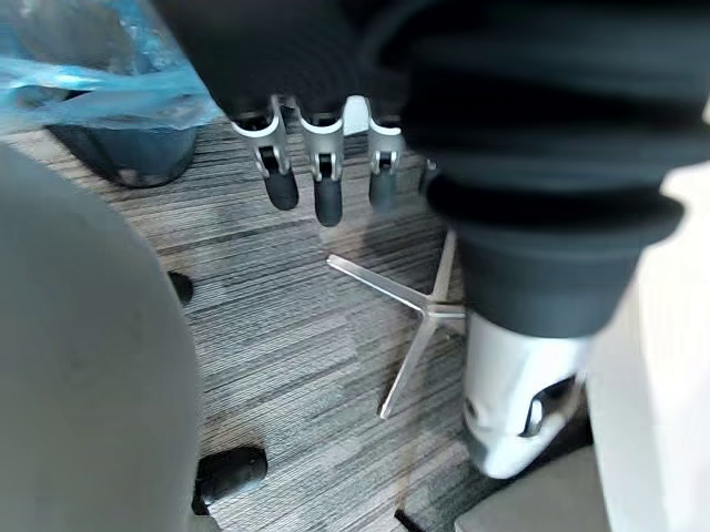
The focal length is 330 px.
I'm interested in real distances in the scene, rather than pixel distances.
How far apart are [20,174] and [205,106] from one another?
21.6 centimetres

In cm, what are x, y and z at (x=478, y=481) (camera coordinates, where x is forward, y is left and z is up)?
(75.6, -25.4, -46.5)

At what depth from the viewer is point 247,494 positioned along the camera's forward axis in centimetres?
55.7

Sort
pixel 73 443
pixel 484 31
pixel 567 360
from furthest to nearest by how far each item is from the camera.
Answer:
pixel 73 443 → pixel 567 360 → pixel 484 31

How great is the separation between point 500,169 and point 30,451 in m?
0.145

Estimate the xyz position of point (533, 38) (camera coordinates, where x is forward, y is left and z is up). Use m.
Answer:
(0.044, -0.022, 0.031)

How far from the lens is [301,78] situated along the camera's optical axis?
0.069 meters

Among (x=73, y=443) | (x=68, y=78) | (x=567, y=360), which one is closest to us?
(x=567, y=360)

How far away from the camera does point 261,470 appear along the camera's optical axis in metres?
0.561

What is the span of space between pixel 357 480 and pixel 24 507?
0.648 metres

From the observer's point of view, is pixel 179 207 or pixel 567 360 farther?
pixel 179 207

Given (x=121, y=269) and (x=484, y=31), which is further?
(x=121, y=269)

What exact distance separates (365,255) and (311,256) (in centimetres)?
11.6

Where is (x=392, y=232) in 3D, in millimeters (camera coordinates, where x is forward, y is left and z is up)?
(726, -57, 94)

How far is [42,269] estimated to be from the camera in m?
0.117

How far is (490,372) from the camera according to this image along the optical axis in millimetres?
81

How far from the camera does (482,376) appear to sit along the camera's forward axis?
8.3 centimetres

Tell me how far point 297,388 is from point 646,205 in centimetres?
61.7

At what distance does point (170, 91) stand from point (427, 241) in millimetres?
579

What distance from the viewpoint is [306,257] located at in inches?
24.95

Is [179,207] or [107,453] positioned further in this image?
[179,207]

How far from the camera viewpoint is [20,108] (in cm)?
23.3

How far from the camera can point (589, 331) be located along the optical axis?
0.068 meters
